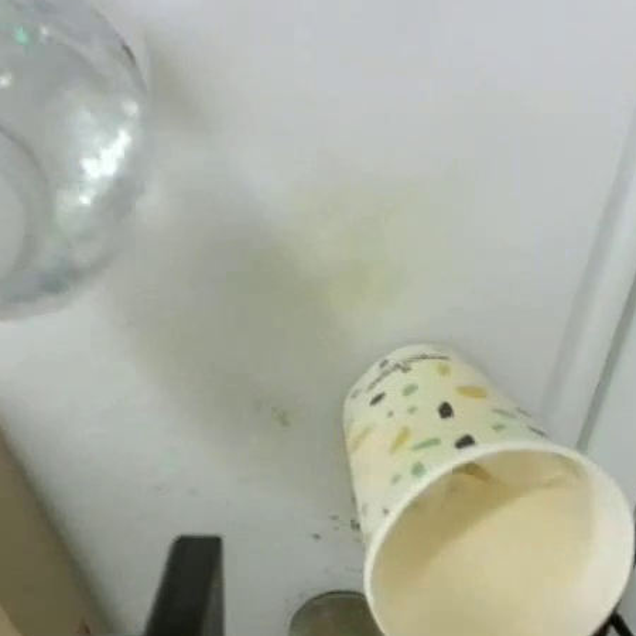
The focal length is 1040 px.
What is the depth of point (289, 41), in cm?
34.6
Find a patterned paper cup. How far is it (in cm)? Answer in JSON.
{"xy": [492, 510], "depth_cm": 40.3}
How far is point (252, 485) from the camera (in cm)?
42.4
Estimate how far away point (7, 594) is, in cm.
35.3
